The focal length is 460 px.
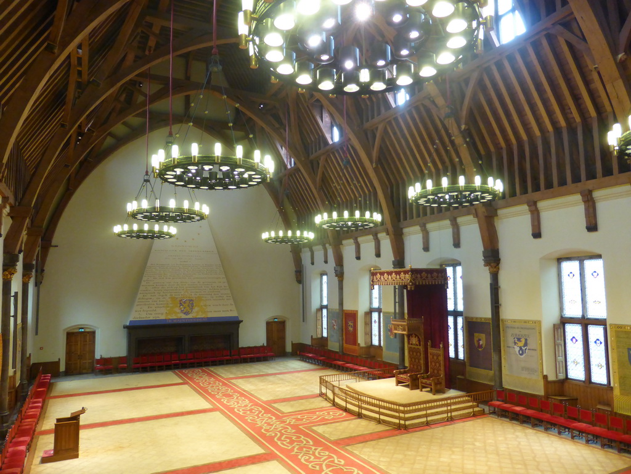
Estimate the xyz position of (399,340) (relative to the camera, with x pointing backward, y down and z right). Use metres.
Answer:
(-15.70, 3.55, 2.87)

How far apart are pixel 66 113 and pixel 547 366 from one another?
1319 cm

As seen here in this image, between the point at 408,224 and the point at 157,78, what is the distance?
35.7 ft

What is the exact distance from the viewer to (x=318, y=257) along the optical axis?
2192cm

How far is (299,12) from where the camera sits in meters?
4.05

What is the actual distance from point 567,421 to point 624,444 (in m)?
1.10

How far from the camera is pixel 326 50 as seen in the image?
15.7 feet

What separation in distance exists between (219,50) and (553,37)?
1290 cm

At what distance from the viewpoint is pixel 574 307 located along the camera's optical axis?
11336mm

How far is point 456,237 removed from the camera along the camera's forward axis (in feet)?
45.8

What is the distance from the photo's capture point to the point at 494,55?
10.3 m

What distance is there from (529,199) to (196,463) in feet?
31.9

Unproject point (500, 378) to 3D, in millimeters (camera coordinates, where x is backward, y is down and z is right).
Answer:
(-12242, 3749, 4914)

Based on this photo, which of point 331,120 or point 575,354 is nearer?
point 575,354

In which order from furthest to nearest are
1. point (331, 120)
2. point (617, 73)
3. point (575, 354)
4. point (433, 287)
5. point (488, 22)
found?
point (331, 120) > point (433, 287) > point (575, 354) > point (617, 73) > point (488, 22)

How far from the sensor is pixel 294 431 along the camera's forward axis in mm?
10555

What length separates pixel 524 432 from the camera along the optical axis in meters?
10.3

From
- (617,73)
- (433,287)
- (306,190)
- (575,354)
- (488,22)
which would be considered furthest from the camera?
(306,190)

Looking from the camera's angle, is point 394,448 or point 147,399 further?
point 147,399

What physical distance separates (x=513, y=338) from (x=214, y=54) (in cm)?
998

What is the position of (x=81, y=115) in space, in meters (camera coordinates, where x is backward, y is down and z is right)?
(-11.27, -2.97, -5.75)

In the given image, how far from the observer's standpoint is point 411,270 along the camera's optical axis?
42.7 ft

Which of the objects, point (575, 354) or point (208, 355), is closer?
point (575, 354)
